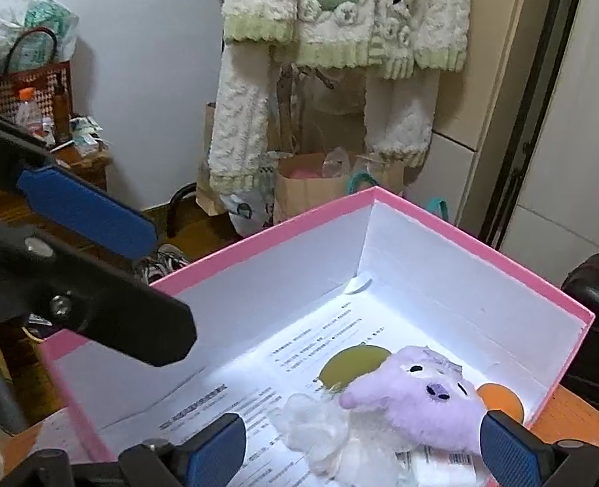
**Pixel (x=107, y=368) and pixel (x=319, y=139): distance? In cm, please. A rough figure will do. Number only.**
128

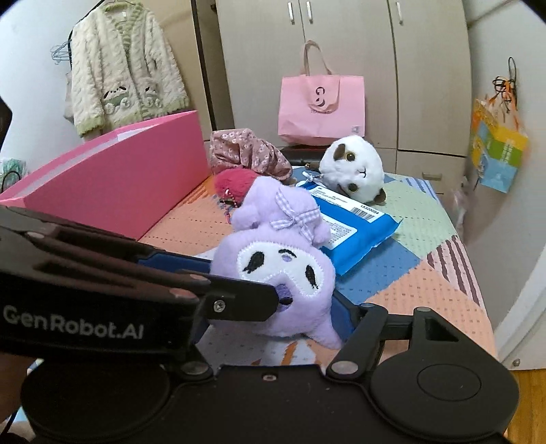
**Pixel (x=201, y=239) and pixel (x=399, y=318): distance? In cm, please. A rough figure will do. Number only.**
20

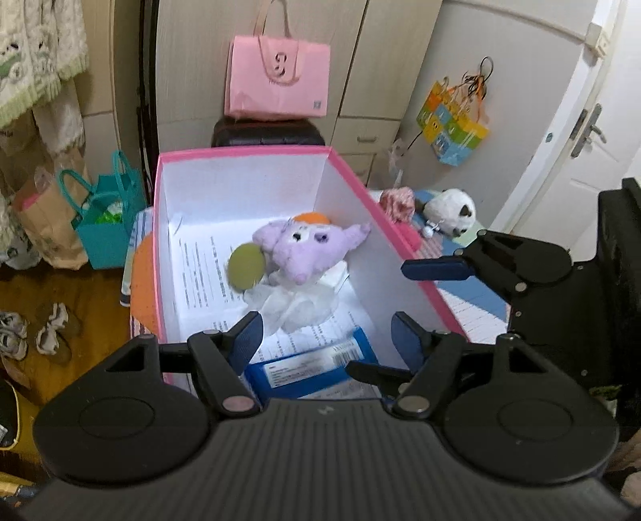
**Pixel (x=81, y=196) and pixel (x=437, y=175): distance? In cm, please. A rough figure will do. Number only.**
134

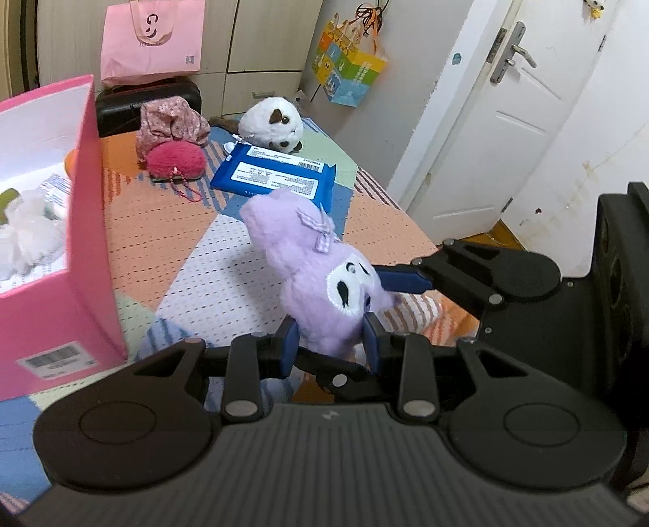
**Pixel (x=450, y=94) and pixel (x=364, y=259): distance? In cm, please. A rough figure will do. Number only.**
75

